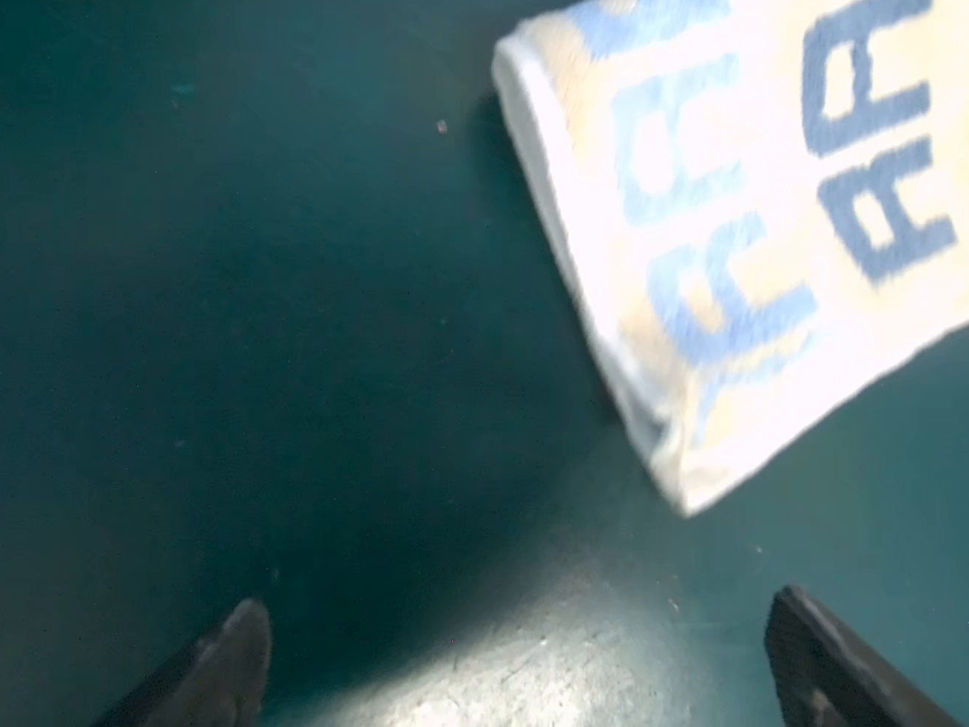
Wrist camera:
How far ahead of your fingertips is the towel at pixel (893, 124), counting only the way the gripper faces? Roughly is fine. Spell it out.
Answer: ten centimetres
How far left or right of the fingertips is the towel at pixel (893, 124)? Roughly is fine. Spell it out.
Answer: right: twelve centimetres
